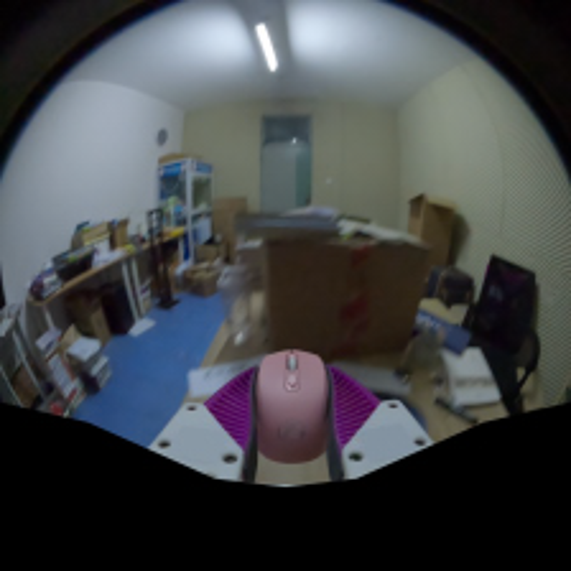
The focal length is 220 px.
camera-to-point at (126, 182) distance ... 2.2 m
spatial distance the point at (358, 212) to the point at (325, 166) ... 1.0 m
farther from lens, the point at (325, 166) or the point at (426, 210) ... the point at (325, 166)
lens-to-point at (358, 212) distance ... 3.6 m
depth of the point at (144, 235) ... 2.5 m
the point at (335, 200) camera depth ... 3.6 m
the point at (108, 195) depth (from camera) ... 1.9 m
